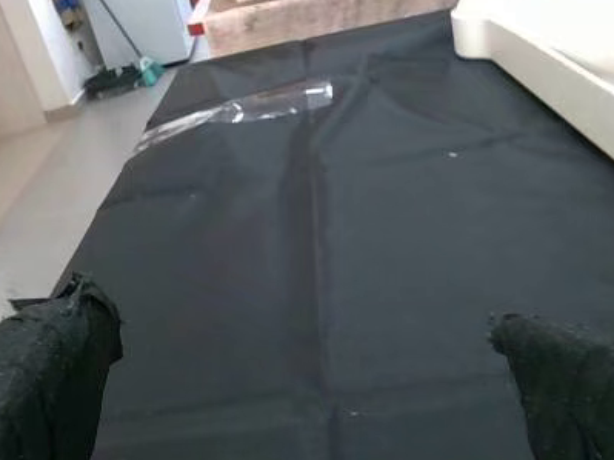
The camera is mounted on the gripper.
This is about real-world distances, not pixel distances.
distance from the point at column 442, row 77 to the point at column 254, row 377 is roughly 33.7 cm
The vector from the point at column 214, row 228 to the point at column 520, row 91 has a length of 23.9 cm.
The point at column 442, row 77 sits 50.7 cm from the camera.
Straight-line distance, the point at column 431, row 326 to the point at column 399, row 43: 40.7 cm.
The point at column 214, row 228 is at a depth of 36.7 cm.
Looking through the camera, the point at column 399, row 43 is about 60.5 cm away.
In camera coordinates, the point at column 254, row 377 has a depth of 25.4 cm.
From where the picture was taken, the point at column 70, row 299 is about 8.9 cm away.
